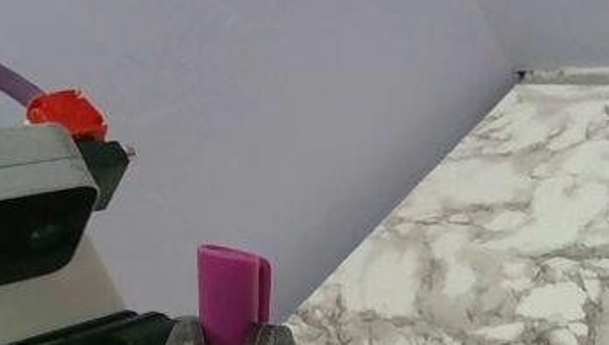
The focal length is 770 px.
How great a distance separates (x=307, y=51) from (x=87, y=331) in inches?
24.60

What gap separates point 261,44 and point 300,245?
0.212m

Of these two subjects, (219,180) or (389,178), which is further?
(389,178)

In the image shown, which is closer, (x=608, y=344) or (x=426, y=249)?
(x=608, y=344)

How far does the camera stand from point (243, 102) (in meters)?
0.772

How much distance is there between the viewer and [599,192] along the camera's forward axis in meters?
0.641

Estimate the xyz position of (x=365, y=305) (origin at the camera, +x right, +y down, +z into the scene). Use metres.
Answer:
(0.056, 0.124, 0.707)

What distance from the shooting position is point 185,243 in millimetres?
755

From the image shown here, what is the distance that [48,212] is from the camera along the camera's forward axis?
0.191m

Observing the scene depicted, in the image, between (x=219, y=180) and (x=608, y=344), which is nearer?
(x=608, y=344)

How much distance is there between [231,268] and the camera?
0.137 m

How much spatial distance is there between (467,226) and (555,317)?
166mm

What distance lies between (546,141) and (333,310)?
0.857 feet

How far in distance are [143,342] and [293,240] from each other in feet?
1.994

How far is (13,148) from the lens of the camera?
188 millimetres

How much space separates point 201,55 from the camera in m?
0.748

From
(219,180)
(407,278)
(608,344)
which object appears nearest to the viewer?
(608,344)

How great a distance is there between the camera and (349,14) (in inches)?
32.30

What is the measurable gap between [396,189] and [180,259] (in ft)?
0.861

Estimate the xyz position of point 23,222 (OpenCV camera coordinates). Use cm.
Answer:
(-7.1, 1.3, 19.0)

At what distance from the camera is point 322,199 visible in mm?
823

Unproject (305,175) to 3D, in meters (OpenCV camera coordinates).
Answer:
(0.000, 0.004, 0.811)

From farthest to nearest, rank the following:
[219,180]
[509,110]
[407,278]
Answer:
[509,110], [219,180], [407,278]
